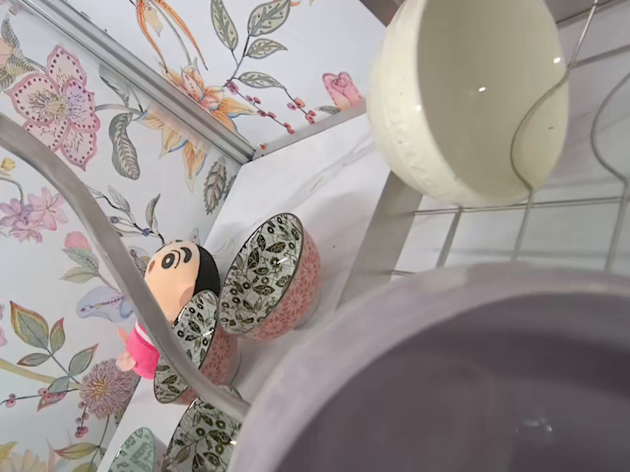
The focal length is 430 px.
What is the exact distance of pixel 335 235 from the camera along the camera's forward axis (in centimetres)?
43.1

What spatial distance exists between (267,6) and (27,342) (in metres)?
0.562

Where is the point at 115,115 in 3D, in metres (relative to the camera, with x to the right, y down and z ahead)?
(-0.336, -0.192, 0.674)

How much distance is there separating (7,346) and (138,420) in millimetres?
234

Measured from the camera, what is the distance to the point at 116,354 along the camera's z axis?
0.664 m

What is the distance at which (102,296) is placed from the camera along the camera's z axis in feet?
2.149

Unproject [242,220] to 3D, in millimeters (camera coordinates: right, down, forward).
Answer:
(-110, -21, 627)

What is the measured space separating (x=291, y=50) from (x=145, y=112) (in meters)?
0.307

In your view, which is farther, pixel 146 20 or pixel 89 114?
pixel 89 114

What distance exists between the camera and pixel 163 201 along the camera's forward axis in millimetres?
720

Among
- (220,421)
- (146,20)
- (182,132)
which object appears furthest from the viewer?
(182,132)

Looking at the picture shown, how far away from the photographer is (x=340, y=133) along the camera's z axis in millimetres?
528

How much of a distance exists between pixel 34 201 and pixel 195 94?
308 millimetres

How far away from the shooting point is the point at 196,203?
0.757 meters

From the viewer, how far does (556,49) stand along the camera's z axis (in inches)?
10.34

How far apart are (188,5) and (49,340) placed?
50.6cm

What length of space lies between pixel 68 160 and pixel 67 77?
0.409ft

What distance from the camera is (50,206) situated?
610 mm

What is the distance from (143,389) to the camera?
596 millimetres

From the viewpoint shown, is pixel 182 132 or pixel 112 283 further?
pixel 182 132

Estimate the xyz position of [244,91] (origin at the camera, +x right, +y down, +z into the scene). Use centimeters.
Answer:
(-11.0, -20.5, 64.8)

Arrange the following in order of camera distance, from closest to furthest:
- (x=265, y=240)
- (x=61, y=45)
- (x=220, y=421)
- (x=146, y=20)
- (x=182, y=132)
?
(x=220, y=421)
(x=265, y=240)
(x=146, y=20)
(x=61, y=45)
(x=182, y=132)

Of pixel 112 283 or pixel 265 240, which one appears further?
pixel 112 283
